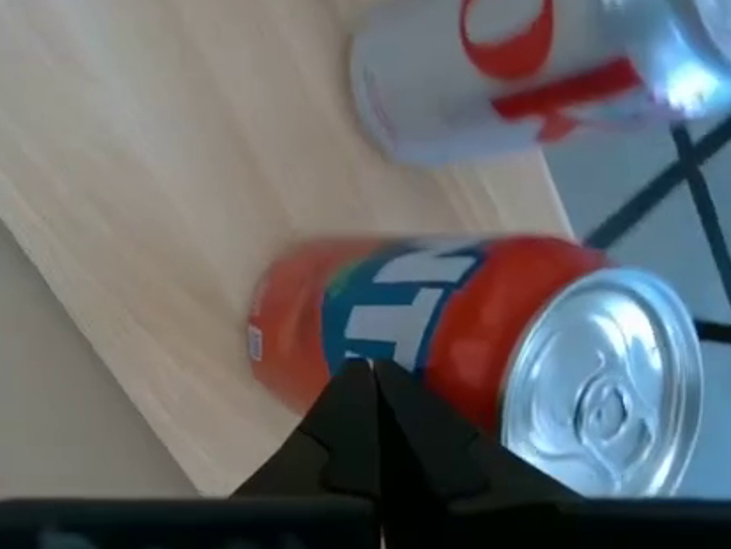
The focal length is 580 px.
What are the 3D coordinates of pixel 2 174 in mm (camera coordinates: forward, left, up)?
(163, 109, 30)

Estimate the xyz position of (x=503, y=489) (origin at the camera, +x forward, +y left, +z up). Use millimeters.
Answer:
(62, -15, -23)

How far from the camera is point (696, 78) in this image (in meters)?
0.123

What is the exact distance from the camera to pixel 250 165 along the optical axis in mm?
200

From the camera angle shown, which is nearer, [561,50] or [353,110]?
[561,50]

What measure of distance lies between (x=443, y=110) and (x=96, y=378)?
16.3 cm

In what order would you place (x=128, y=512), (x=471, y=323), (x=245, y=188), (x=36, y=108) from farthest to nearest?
(x=245, y=188) > (x=36, y=108) > (x=471, y=323) > (x=128, y=512)

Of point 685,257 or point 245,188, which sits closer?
point 245,188

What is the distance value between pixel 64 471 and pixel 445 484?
203 mm

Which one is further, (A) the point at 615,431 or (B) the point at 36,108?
(B) the point at 36,108

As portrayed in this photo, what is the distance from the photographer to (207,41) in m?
0.191

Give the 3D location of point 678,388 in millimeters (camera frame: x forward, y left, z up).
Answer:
(132, -69, -25)

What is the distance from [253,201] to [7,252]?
3.72 inches

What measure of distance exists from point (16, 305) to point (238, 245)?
0.290 feet

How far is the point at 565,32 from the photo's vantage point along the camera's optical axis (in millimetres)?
129

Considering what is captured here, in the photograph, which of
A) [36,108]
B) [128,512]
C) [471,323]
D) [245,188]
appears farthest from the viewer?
[245,188]

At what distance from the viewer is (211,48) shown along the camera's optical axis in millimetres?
191

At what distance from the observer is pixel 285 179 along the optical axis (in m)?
0.207

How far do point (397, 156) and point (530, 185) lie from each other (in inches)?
2.90

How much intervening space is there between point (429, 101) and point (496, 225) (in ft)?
0.295

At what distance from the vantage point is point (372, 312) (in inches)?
5.40

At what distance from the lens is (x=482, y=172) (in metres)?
0.249

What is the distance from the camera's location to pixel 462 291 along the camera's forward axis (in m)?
0.119
